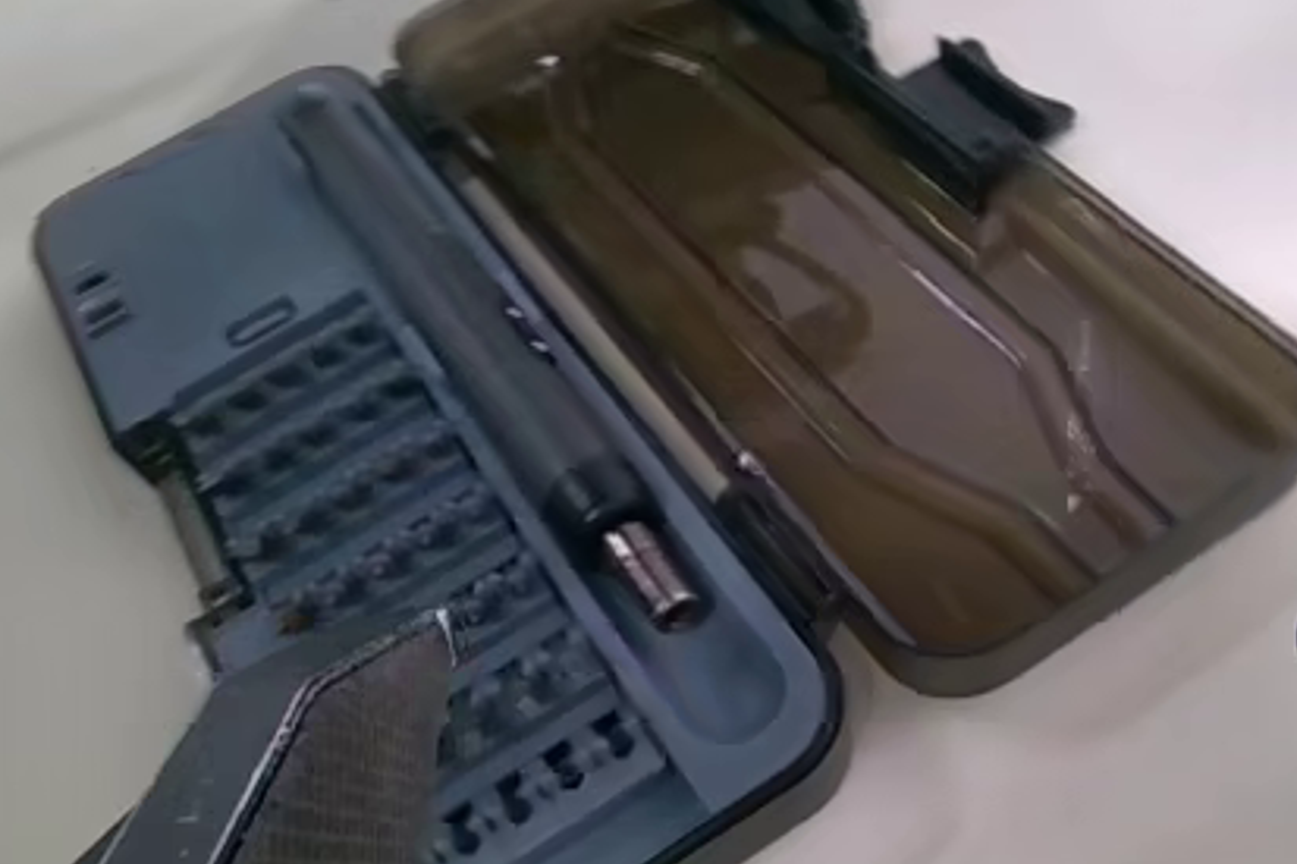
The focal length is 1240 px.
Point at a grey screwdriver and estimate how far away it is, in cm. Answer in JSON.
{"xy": [579, 479], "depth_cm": 19.1}
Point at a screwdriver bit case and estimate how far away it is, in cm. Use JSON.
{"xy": [978, 422], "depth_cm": 19.9}
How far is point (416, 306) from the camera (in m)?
0.223
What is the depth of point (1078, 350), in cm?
20.1
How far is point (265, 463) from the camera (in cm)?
21.4
